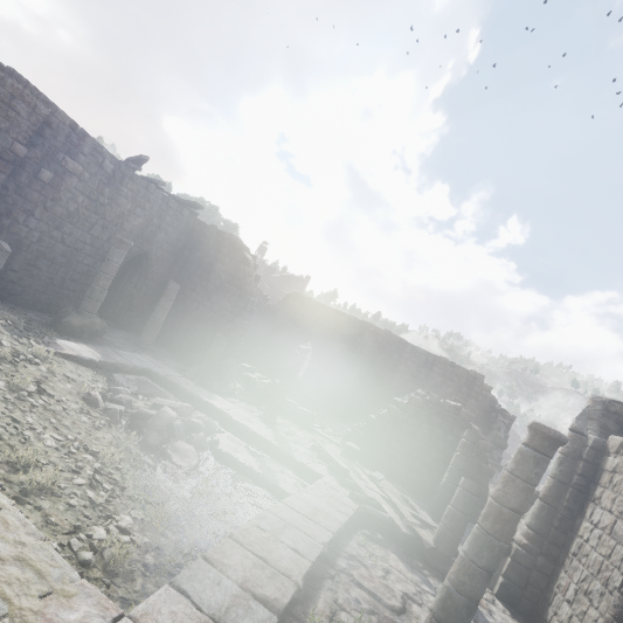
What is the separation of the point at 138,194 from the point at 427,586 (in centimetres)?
1790

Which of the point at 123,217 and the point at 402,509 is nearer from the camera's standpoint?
the point at 402,509

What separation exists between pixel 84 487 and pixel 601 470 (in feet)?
35.4

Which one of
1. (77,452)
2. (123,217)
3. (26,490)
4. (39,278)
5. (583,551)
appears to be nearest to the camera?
(26,490)

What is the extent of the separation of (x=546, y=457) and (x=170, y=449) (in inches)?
294

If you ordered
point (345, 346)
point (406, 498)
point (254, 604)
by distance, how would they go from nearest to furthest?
point (254, 604), point (406, 498), point (345, 346)

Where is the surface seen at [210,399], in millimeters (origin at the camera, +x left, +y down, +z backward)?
(3368, 2992, -12504)

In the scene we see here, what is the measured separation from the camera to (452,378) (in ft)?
80.4

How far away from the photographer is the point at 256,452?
1115 centimetres

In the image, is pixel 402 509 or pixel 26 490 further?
pixel 402 509

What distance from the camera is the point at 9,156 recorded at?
12280 millimetres

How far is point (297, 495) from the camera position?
8048 mm

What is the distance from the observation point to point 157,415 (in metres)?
9.11

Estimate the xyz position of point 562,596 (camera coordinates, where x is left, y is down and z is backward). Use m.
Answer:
(-5.41, 6.16, -7.56)

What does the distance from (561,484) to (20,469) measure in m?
11.4

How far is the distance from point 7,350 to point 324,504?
7672 millimetres

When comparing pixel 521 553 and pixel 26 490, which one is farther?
pixel 521 553

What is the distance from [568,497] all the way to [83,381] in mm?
12367

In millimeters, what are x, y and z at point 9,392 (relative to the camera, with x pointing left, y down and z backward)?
(5381, 1467, -6740)

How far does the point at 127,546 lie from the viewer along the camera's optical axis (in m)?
4.64

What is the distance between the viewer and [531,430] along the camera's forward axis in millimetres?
6005

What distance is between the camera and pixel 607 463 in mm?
8357

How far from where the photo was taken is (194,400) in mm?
12165
